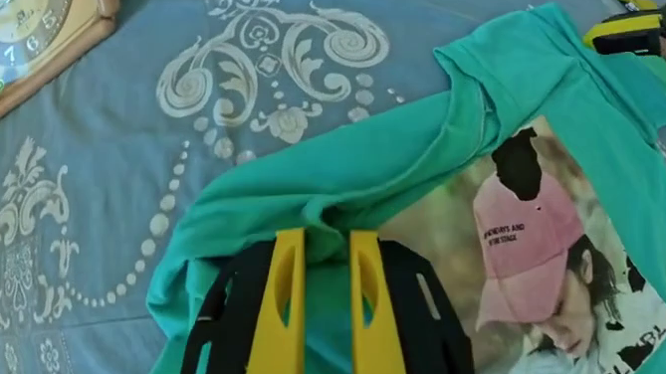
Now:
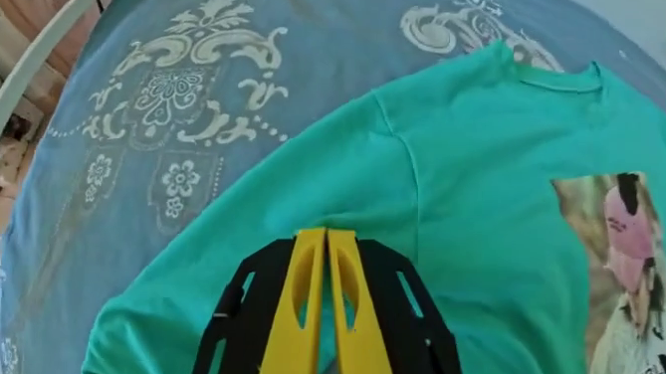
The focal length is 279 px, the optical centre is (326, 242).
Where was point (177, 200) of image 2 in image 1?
out of view
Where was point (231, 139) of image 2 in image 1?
[60, 312]
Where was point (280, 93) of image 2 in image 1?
[74, 249]
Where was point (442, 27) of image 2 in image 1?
[200, 69]
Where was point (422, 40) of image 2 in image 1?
[177, 104]
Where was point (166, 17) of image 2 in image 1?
[0, 182]
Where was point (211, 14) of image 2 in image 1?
[23, 169]
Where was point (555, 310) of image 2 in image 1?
out of view
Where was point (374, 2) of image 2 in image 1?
[134, 77]
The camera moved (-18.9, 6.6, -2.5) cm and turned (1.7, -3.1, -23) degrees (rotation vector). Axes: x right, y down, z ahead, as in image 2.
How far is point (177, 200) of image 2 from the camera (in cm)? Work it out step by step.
Match in image 1: out of view, so can't triangulate
Depth ≈ 23.7 cm
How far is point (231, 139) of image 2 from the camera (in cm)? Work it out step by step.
Match in image 1: (60, 312)
Lens distortion: too large to triangulate
Depth ≈ 25.0 cm
